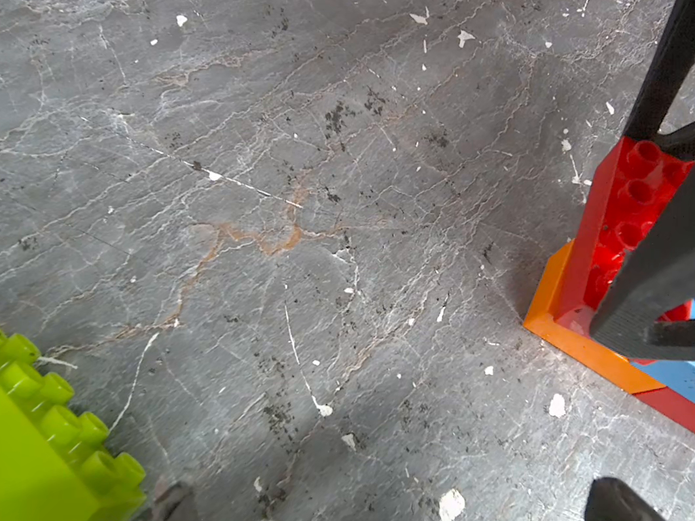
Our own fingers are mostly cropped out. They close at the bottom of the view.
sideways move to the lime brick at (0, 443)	Left by 95 millimeters
